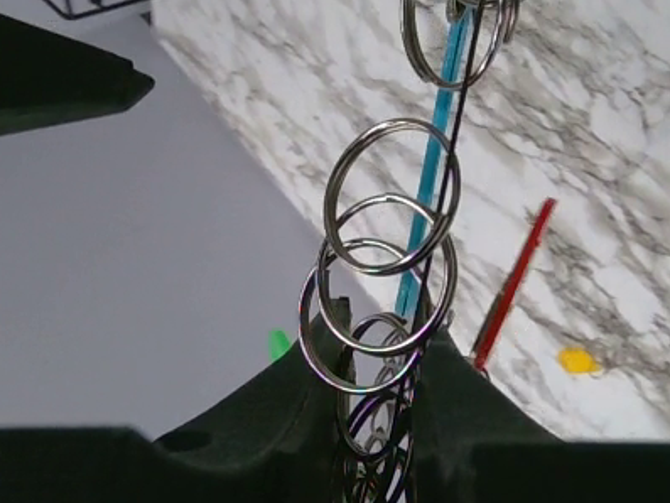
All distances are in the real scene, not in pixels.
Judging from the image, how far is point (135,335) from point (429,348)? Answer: Best guess: 0.686 meters.
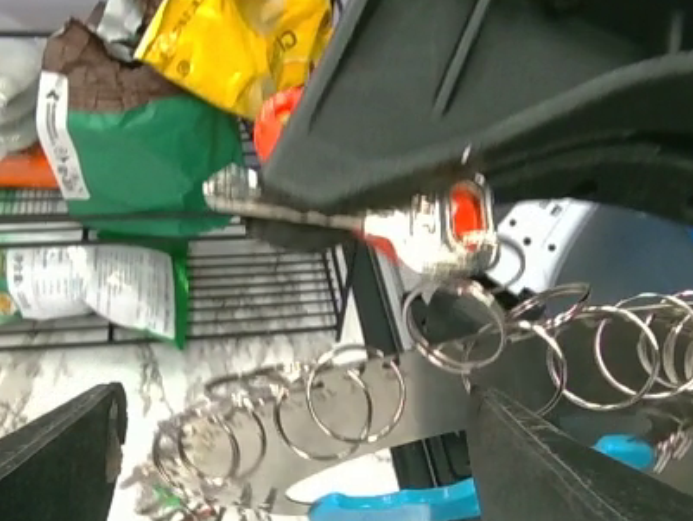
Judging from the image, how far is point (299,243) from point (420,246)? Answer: Best guess: 0.022 meters.
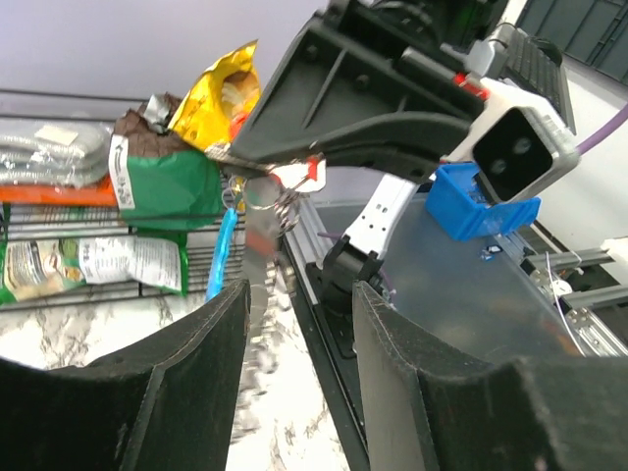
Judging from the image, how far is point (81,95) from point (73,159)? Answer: Best guess: 0.135 meters.
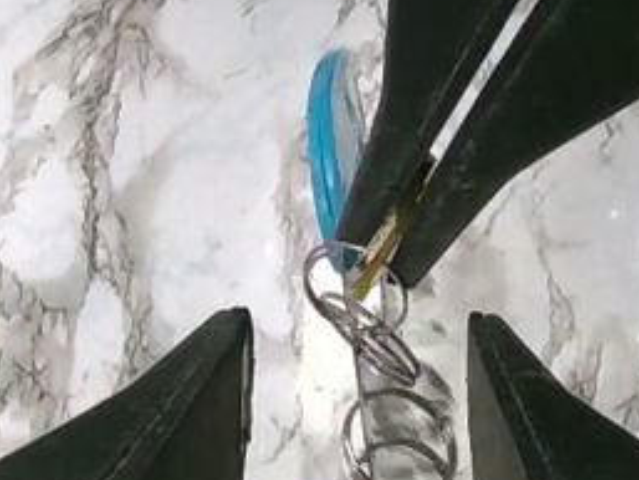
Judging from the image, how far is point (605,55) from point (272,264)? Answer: Best guess: 0.385 meters.
